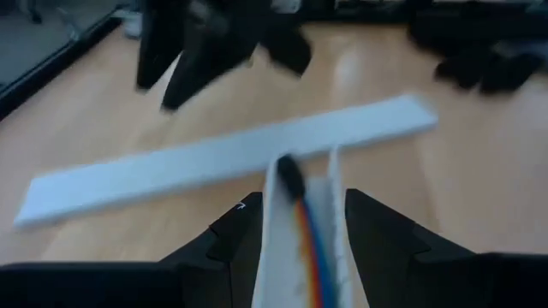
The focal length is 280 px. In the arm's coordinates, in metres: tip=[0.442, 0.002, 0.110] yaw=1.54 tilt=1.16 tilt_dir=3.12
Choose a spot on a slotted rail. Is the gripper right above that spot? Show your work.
Slotted rail: at (272, 257)
Spot straight below the gripper: (294, 301)
Gap right in the image ≈ -0.015 m
Gap up in the image ≈ 0.031 m
Image right, in the arm's axes = (cos(yaw), sin(yaw)) = (cos(1.54), sin(1.54)) = (0.031, 1.000)
Image up, in the arm's axes = (-sin(yaw), cos(yaw)) = (-1.000, 0.031)
Move = gap right * image right + gap up * image up = -0.015 * (0.031, 1.000) + 0.031 * (-1.000, 0.031) = (-0.031, -0.014) m
Target = tip + move = (0.442, 0.002) + (-0.031, -0.014) = (0.411, -0.012) m
Distance to move = sqrt((-0.031)^2 + (-0.014)^2) = 0.034 m
Lined up (within 0.02 m)? 0.034 >= 0.02, so no
